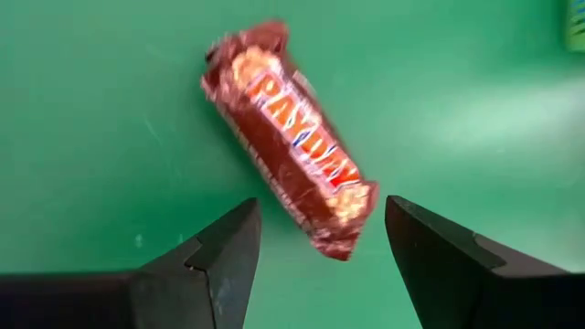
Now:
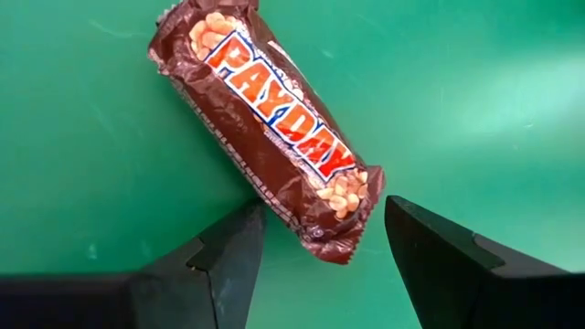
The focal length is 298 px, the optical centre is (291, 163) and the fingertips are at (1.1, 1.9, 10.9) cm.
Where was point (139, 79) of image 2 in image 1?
[181, 96]
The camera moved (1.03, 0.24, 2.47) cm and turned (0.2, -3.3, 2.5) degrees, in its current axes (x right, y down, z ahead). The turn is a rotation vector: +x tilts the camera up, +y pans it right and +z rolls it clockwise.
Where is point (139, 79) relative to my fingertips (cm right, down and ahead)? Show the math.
Match in image 1: (181, 96)
Lens distortion: small
With the camera's turn undone = (181, 96) rotated by (-0.2, 3.3, -2.5) degrees = (197, 103)
Disparity in x = 197 − 139 = 58 px
Pixels from centre = 197 − 291 = -94 px
Depth = (focal length × move right − pixels from centre × move ahead) ÷ disparity = (298 × 1.03 − (-94) × 2.47) ÷ 58 = (306.94 − (-232.18)) ÷ 58 = 539.12 ÷ 58 = 9.3 cm
Right of the camera = (x − centre x) × depth ÷ focal length = (139 − 291) × 9.3 ÷ 298 = -4.7 cm
Down from the camera = (y − centre y) × depth ÷ focal length = (79 − 163) × 9.3 ÷ 298 = -2.6 cm
From the fingertips = (right, down, depth) − fingertips = (-4.7, -2.6, 9.3) − (1.1, 1.9, 10.9) = (-5.8, -4.5, -1.6) cm
Would the fingertips close on that exact spot? no
